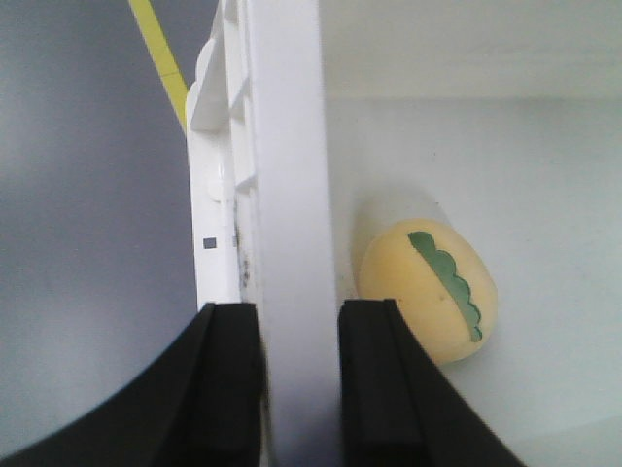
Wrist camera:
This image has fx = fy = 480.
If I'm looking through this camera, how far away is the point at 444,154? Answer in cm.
35.9 centimeters
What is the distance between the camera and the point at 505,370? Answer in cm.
34.2 centimeters
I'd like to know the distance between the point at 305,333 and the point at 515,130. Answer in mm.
346 millimeters
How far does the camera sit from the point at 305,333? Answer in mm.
89 millimeters
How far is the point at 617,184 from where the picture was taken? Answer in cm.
39.6 centimeters
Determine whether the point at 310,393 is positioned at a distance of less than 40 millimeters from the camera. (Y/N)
N
